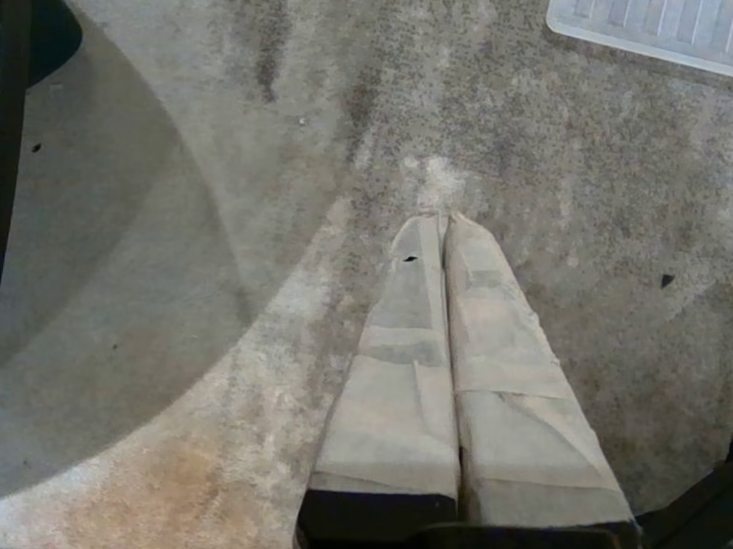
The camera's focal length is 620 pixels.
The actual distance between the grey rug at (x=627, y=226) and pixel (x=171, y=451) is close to 47.6 cm.
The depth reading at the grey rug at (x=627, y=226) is 56.0 cm.
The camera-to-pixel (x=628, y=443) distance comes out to 56.0 cm.
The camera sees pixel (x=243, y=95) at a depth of 57.8 cm.
